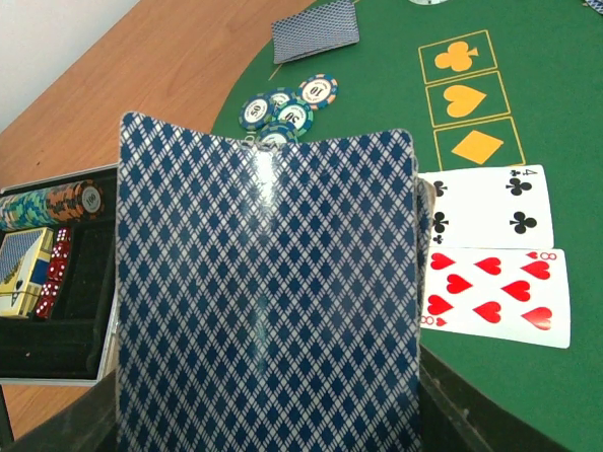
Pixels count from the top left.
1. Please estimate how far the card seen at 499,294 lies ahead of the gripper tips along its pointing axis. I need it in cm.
12.9 centimetres
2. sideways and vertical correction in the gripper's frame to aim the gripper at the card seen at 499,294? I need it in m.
0.136 metres to the right, 0.078 metres down
